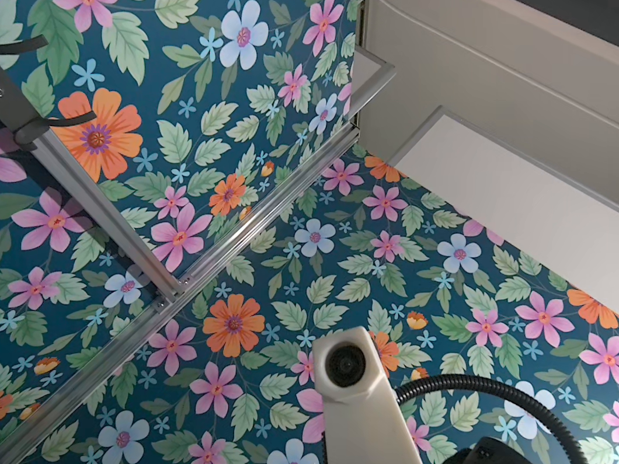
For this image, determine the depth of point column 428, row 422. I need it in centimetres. 64.4 cm
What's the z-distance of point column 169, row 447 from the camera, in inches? 26.0 in
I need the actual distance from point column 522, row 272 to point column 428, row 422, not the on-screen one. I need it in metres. 0.350 m
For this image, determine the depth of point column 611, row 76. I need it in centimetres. 150.9 cm
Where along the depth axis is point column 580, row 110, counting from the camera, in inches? 64.7 in
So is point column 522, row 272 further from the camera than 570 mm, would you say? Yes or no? yes
